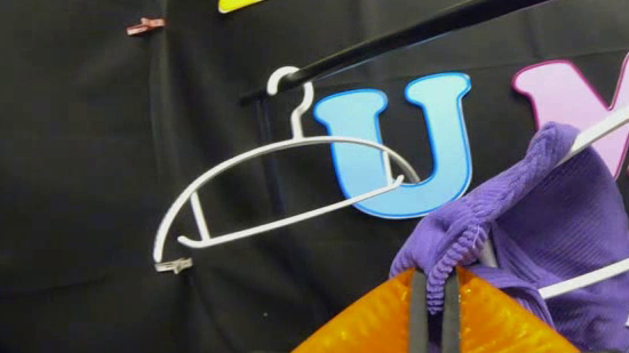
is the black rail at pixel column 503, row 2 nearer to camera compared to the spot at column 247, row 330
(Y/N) Y
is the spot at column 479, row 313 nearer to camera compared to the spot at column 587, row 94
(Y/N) Y
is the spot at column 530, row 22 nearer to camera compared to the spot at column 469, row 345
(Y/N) N
